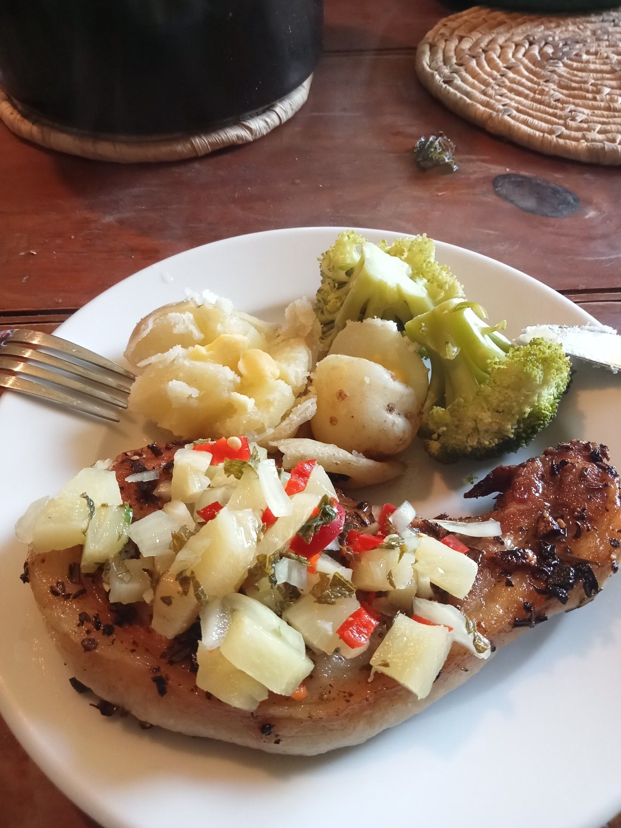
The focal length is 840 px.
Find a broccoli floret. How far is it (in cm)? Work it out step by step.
Location: (483, 383)
Edge pixels: (427, 312), (528, 441)
Size in the image = sqrt((528 - 427)**2 + (441 - 312)**2) = 164 px
Physical size ~ 5.8 cm
Distance = focal length * physical size / size in the image = 840 * 5.8 / 164 = 29.7 cm
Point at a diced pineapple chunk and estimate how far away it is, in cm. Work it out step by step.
Location: (223, 551)
Edge pixels: (207, 596), (243, 509)
Size in the image = sqrt((243 - 207)**2 + (596 - 509)**2) = 94 px
Physical size ~ 2.6 cm
Distance = focal length * physical size / size in the image = 840 * 2.6 / 94 = 23.2 cm
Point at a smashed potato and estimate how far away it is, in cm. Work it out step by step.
Location: (216, 369)
Edge pixels: (126, 357), (307, 376)
Size in the image = sqrt((307 - 126)**2 + (376 - 357)**2) = 182 px
Physical size ~ 6.5 cm
Distance = focal length * physical size / size in the image = 840 * 6.5 / 182 = 30.0 cm
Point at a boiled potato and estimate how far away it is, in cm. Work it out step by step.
Location: (363, 406)
Edge pixels: (314, 376), (413, 437)
Size in the image = sqrt((413 - 314)**2 + (437 - 376)**2) = 116 px
Physical size ~ 4.1 cm
Distance = focal length * physical size / size in the image = 840 * 4.1 / 116 = 29.7 cm
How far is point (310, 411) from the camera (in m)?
0.298
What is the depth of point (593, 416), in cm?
30.5
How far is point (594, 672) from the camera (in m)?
0.248
